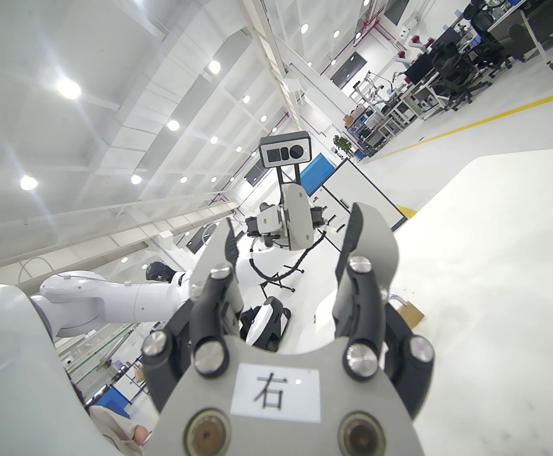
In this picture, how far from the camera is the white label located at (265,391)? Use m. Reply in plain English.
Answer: Looks like 0.050 m.
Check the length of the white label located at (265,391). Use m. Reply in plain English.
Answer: 0.022 m, roughly.
